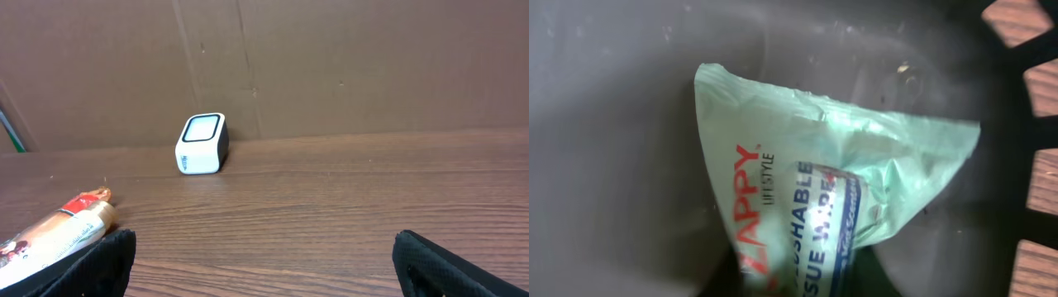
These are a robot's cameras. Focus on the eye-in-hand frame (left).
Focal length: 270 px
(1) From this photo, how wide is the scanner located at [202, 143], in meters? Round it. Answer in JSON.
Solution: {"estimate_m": 0.11}
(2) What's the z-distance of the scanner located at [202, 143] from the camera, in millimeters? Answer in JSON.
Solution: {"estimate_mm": 528}
